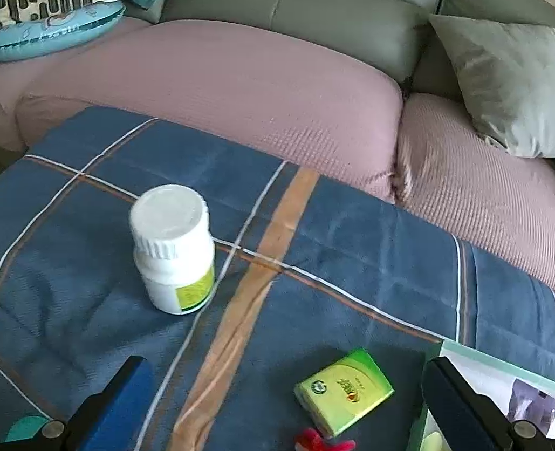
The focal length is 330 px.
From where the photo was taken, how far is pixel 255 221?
32.6 centimetres

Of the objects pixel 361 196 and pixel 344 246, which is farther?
pixel 361 196

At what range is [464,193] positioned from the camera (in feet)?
1.49

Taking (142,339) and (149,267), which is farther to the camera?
(142,339)

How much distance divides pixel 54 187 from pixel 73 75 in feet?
1.27

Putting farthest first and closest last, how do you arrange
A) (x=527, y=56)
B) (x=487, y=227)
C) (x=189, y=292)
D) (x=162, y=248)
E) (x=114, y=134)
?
1. (x=527, y=56)
2. (x=487, y=227)
3. (x=114, y=134)
4. (x=189, y=292)
5. (x=162, y=248)

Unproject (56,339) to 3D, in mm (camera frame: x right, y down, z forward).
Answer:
(-182, 86, 214)

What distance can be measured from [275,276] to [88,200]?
0.21 meters

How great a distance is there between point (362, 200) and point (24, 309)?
37.3cm

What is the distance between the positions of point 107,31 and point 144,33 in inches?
5.57

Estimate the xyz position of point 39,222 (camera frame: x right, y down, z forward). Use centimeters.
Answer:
(-24.2, -1.1, 27.3)

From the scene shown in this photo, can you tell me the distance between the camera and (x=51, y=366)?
199mm

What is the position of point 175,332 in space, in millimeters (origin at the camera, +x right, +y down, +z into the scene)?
(-82, 83, 242)

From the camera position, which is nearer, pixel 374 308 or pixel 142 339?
pixel 142 339

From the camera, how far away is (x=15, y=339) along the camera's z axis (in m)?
0.20

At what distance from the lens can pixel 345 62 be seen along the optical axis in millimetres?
723

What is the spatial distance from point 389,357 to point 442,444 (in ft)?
0.30

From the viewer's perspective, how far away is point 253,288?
0.28 m

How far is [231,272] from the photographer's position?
286mm

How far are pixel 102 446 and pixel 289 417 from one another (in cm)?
18.0

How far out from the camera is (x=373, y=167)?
474mm

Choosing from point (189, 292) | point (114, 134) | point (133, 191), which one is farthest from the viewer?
point (114, 134)

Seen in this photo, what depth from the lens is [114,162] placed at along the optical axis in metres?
0.35
